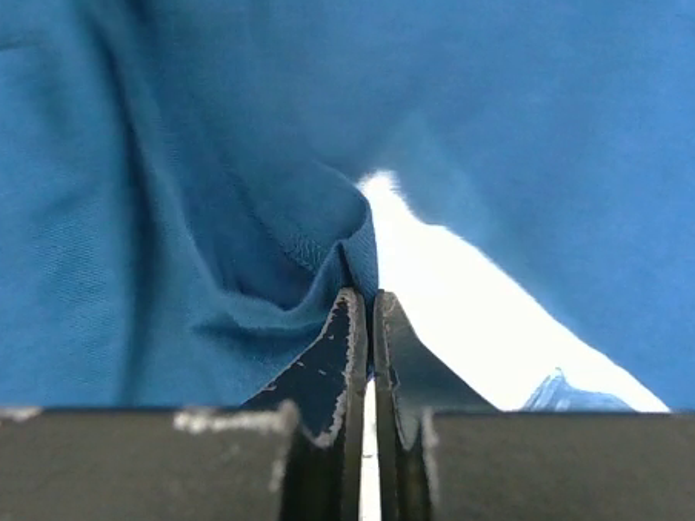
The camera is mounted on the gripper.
Q1. Need depth of point (588,214) from the camera. In millimetres, please. Tell me briefly.
A1. Point (588,214) is at a depth of 194 mm.

Q2. Find the distance between point (139,80) and the camera. In millimetres, please. Use a full sentence.
A2. Seen from the camera, point (139,80) lies at a depth of 164 mm.

Q3. What's the distance to point (460,91) from the camera position? In millimetres, please. Use a full sentence.
A3. From the look of it, point (460,91) is 180 mm from the camera.

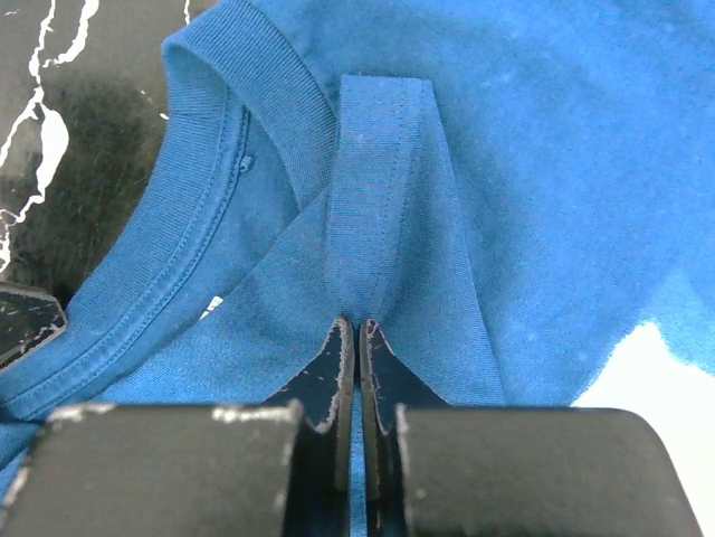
Q4. Need depth of point (634,286) from the camera. In millimetres, please. Tell me briefly.
A4. Point (634,286) is at a depth of 155 mm.

Q5. Find the distance between point (652,41) and the camera. In millimetres, please. Use a full sentence.
A5. Seen from the camera, point (652,41) lies at a depth of 144 mm.

Q6. What's the distance to point (589,99) from the camera position? In millimetres, please. Use a full sentence.
A6. From the look of it, point (589,99) is 142 mm from the camera.

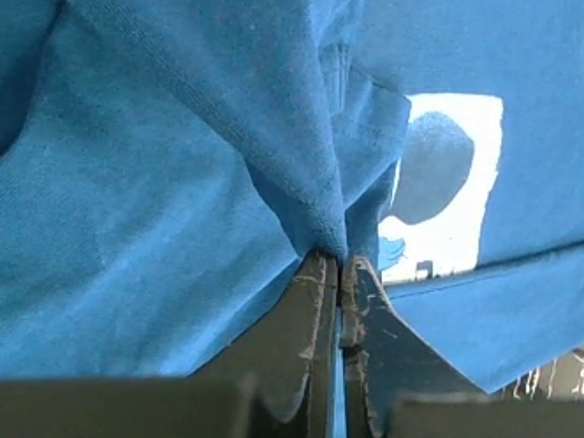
Q7. Need depth of point (365,136) from the camera. In millimetres, please. Tell me briefly.
A7. Point (365,136) is at a depth of 290 mm.

Q8. Find the distance between point (85,136) and the camera. In millimetres, please. Use a full sentence.
A8. Seen from the camera, point (85,136) lies at a depth of 213 mm.

Q9. What's the distance to point (224,36) from the camera position? In millimetres, please. Use a full sentence.
A9. From the look of it, point (224,36) is 181 mm from the camera.

